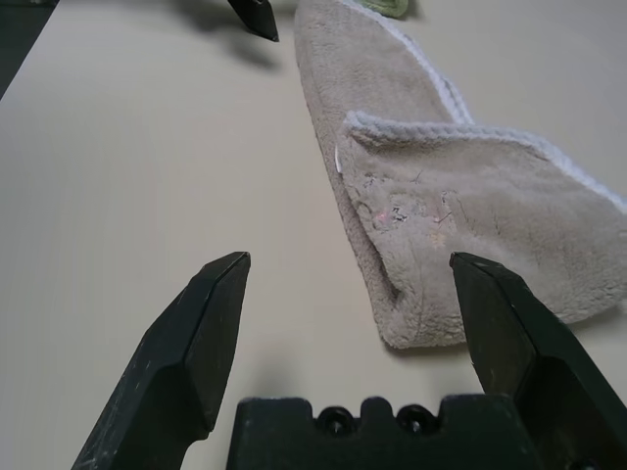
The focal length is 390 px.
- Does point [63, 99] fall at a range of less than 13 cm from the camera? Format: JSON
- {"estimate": false}
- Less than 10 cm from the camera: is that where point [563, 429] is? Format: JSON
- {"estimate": true}
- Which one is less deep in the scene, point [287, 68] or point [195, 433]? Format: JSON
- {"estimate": "point [195, 433]"}
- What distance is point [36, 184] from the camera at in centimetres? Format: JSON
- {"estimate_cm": 19.9}
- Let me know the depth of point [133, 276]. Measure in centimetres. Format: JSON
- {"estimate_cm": 17.4}
